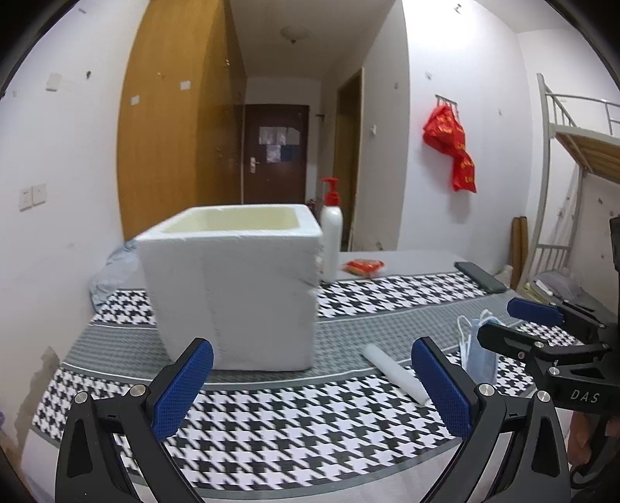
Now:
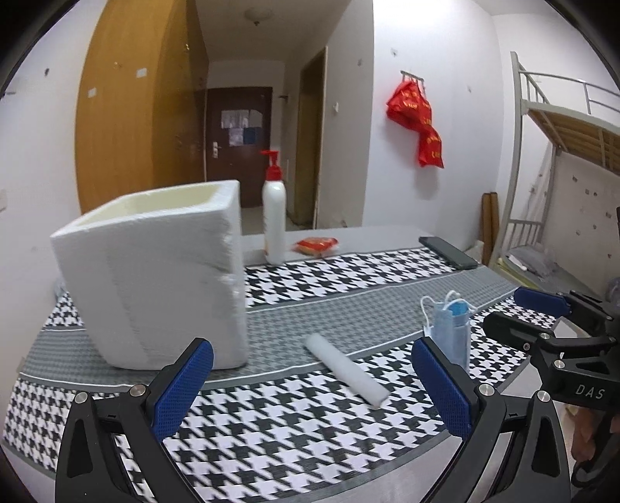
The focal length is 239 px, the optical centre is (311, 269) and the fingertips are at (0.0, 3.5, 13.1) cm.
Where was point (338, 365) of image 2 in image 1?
[391, 371]
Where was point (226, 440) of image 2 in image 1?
[296, 431]
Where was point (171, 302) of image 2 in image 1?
[259, 310]
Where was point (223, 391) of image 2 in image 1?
[292, 390]
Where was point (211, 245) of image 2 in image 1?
[306, 264]
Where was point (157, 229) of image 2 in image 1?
[258, 246]
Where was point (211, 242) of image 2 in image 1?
[306, 261]
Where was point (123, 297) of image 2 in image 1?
[211, 302]
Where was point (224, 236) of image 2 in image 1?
[316, 257]
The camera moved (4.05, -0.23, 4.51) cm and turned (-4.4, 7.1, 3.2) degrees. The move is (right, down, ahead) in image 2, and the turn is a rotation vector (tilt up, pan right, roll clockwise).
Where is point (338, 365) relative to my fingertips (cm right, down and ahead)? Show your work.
Match in image 1: (391, 371)
Lens distortion: too large to triangulate
Depth by eye ≈ 22.5 cm
Right of the camera ≈ 2.7 cm
Down from the camera ≈ 9.7 cm
From the fingertips = (right, down, depth) - fingertips = (2.7, 9.7, 22.5) - (0.0, 3.5, 13.1) = (2.7, 6.2, 9.4) cm
Would closing now pinch that exact spot? no
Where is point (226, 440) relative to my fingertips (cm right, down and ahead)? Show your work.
Match in image 1: (296, 431)
Lens distortion: too large to triangulate
Depth by eye ≈ 15.1 cm
Right of the camera ≈ -7.0 cm
Down from the camera ≈ 14.2 cm
From the fingertips = (right, down, depth) - fingertips = (-7.0, 14.2, 15.1) - (0.0, 3.5, 13.1) = (-7.0, 10.7, 2.0) cm
Would closing now pinch that exact spot? no
